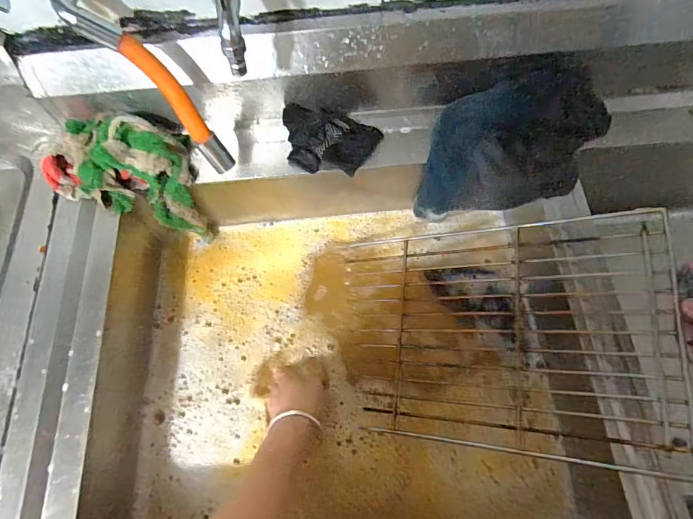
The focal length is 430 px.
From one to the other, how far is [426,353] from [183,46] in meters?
0.47

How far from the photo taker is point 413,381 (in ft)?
1.82

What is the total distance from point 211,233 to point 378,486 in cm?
41.6

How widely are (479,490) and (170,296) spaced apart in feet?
1.55

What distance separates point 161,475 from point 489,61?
0.62 meters

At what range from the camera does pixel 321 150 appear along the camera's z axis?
1.753 ft

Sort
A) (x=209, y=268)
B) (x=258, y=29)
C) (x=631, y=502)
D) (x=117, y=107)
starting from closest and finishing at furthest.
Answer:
1. (x=631, y=502)
2. (x=258, y=29)
3. (x=117, y=107)
4. (x=209, y=268)

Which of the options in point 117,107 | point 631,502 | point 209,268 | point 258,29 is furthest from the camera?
point 209,268

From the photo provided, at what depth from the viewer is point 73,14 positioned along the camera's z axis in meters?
0.39

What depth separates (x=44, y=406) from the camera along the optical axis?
16.99 inches

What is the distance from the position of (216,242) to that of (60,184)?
0.680 feet

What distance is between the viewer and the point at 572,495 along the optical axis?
1.622 ft

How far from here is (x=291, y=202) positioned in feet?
2.25

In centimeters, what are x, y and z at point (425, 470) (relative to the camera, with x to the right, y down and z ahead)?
(9.4, 25.3, 51.9)

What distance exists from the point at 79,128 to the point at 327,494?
523mm

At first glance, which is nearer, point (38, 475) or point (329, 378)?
point (38, 475)

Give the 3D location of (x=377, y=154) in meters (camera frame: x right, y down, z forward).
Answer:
(0.039, -0.131, 0.542)

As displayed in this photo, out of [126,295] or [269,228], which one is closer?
[126,295]

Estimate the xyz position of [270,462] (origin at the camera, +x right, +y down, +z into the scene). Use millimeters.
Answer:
(-71, 191, 406)

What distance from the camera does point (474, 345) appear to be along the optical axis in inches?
22.70

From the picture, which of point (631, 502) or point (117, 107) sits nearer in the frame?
point (631, 502)

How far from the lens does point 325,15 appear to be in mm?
474

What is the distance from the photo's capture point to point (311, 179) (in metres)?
0.69
